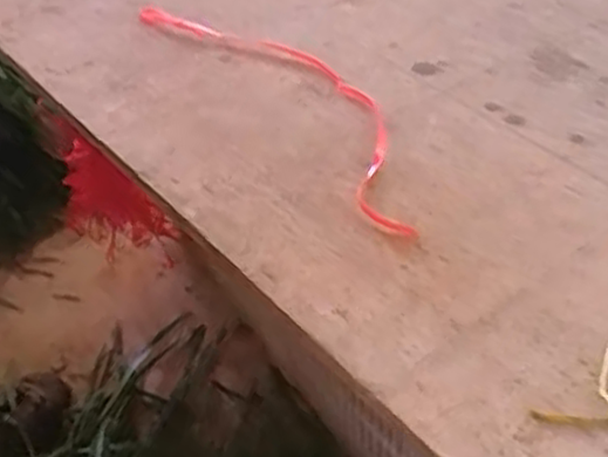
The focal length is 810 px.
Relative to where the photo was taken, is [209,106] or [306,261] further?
[209,106]

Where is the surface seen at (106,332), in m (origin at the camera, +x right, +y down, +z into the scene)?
(-0.218, 0.114, 0.891)

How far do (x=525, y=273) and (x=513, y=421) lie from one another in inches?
3.53

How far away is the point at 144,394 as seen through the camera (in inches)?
32.10

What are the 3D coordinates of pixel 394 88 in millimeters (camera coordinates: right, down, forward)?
(61, -95, 547)

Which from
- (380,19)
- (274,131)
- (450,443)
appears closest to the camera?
(450,443)

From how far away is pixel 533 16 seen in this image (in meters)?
0.624

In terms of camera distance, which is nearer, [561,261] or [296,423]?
[561,261]

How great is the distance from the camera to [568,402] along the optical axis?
35.5 cm

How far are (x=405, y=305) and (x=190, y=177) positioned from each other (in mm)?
153

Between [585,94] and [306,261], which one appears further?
[585,94]

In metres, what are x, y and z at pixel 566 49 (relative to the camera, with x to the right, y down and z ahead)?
(0.190, -0.129, 0.588)

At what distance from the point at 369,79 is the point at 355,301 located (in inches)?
8.11

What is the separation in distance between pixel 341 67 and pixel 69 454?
430 millimetres

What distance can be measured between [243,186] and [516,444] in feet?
0.690

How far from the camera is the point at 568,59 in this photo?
57.6 cm

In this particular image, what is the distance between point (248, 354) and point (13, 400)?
234 mm

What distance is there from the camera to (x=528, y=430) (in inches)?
13.53

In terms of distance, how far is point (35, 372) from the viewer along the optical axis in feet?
2.701

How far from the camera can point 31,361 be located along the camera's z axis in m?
0.851

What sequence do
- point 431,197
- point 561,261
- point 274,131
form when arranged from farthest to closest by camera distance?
point 274,131 > point 431,197 > point 561,261

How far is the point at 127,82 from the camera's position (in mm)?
551

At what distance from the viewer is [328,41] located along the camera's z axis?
0.587 meters
